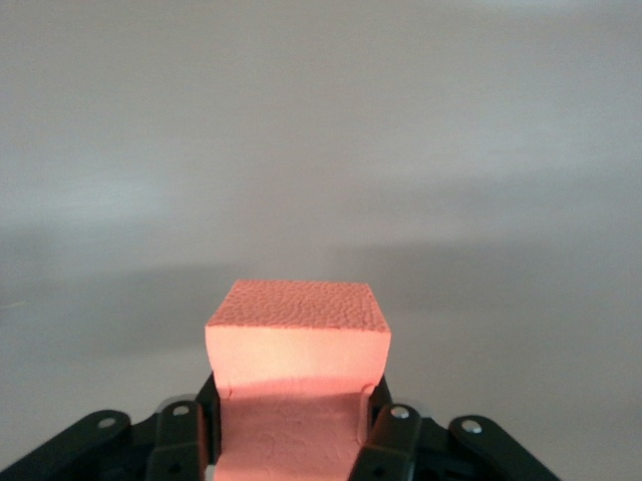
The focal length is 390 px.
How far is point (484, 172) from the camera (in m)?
0.345
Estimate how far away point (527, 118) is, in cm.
34.2
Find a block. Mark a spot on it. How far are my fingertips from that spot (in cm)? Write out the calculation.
Where the fingertips would meet: pixel (299, 391), depth: about 16.4 cm
Block: pixel (297, 348), depth: about 13.0 cm
Ahead = object depth - fingertip depth = 13.0 - 16.4 = -3.4 cm
Right of the fingertips: about 0.1 cm
Down from the fingertips: about -2.8 cm
Distance = sqrt(ahead^2 + right^2 + down^2) = sqrt((-3.4)^2 + 0.1^2 + (-2.8)^2) = 4.4 cm
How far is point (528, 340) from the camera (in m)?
0.367
